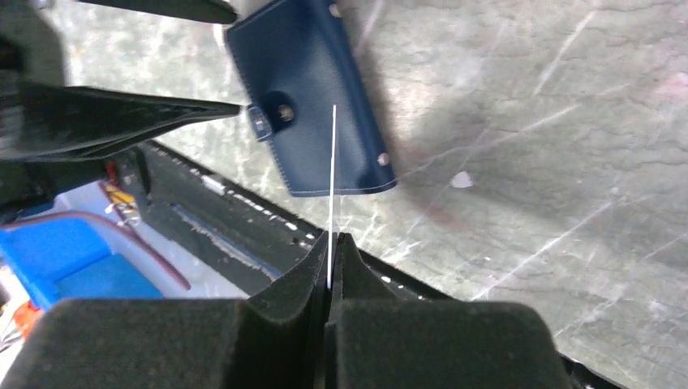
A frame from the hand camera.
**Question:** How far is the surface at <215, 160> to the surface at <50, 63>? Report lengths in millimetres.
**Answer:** 147 millimetres

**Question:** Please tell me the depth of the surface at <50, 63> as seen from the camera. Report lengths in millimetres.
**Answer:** 148 millimetres

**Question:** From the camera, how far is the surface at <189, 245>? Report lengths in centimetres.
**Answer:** 38.6 centimetres

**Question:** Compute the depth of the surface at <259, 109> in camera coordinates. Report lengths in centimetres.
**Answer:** 19.7 centimetres

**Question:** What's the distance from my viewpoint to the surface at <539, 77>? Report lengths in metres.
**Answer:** 0.132 metres

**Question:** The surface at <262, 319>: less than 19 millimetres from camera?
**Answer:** No

